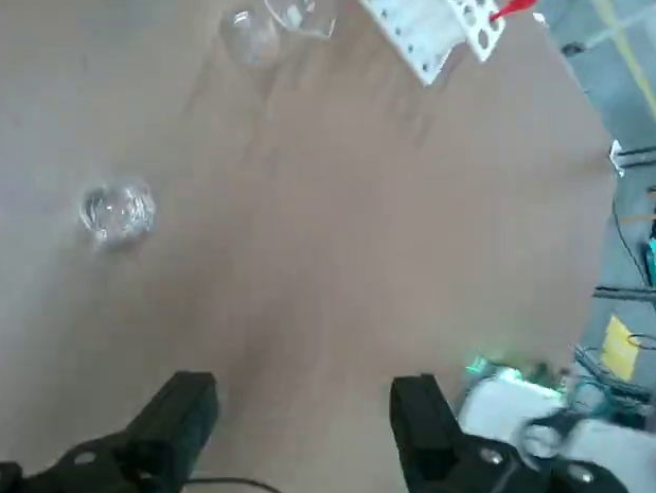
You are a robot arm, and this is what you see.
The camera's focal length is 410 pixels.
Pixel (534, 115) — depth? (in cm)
70.6 centimeters

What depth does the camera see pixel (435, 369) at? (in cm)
56.3 centimeters

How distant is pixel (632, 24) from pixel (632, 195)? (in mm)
1190 millimeters

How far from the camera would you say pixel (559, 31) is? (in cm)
222.6 centimeters

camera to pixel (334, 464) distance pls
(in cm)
47.2 centimeters

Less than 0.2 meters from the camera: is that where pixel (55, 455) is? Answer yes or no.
no

